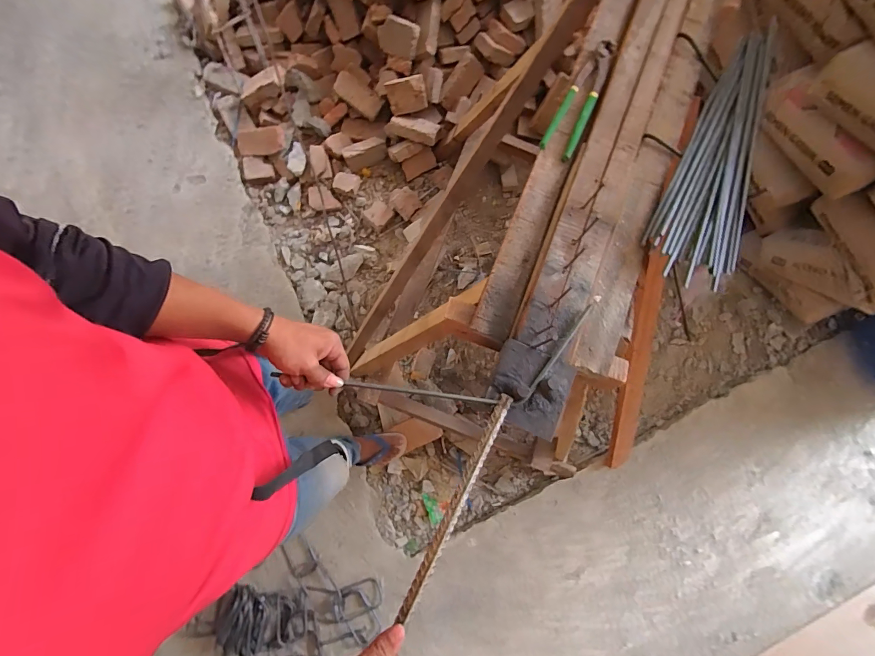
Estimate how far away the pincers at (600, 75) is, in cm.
59.9
